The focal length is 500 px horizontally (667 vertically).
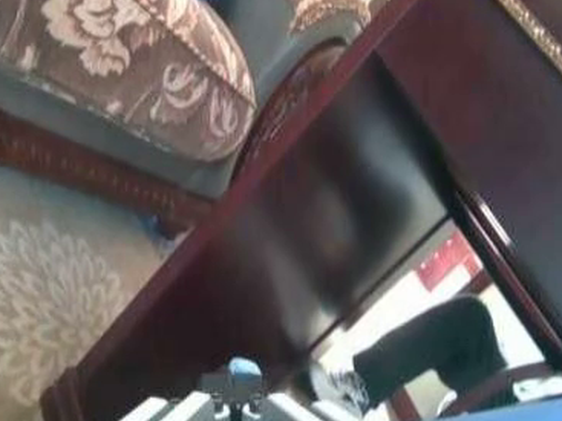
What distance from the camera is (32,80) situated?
2.309ft

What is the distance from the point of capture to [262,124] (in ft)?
4.474

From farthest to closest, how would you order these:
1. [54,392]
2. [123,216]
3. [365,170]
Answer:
[123,216] → [365,170] → [54,392]

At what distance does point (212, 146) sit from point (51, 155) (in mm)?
353

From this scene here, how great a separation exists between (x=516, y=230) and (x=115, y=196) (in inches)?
33.74

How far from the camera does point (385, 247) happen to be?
130.7 centimetres

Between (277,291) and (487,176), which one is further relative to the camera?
(277,291)

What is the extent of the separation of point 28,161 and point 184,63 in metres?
0.332

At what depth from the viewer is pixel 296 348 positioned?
4.623ft

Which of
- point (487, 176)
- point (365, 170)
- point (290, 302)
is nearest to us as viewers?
point (487, 176)

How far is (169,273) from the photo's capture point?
2.374ft

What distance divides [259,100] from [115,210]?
44.1cm

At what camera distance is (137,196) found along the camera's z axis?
119.0cm

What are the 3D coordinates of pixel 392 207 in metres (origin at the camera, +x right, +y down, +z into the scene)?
(0.238, -0.004, 1.132)

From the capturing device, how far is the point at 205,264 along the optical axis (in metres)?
0.741

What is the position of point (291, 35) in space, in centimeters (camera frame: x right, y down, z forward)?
(2.2, -32.3, 125.3)

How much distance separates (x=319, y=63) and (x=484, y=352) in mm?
919

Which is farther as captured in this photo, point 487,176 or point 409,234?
point 409,234

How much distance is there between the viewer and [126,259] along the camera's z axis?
48.12 inches

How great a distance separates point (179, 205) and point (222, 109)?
0.327 meters

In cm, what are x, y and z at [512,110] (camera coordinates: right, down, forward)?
(25.7, -8.4, 60.6)

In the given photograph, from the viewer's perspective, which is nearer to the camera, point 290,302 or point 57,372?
point 57,372

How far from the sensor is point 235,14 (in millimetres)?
1314
